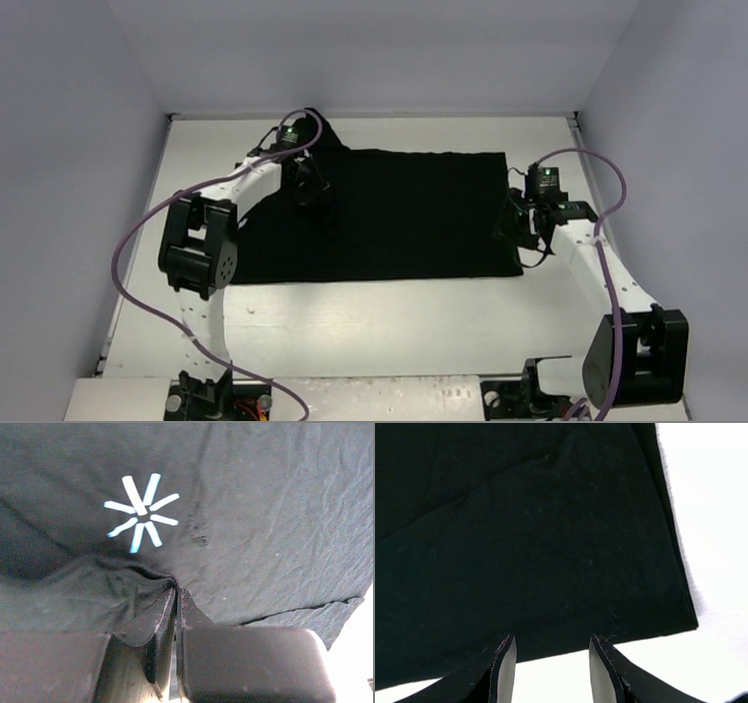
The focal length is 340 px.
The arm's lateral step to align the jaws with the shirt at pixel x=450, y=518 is 73 mm left.
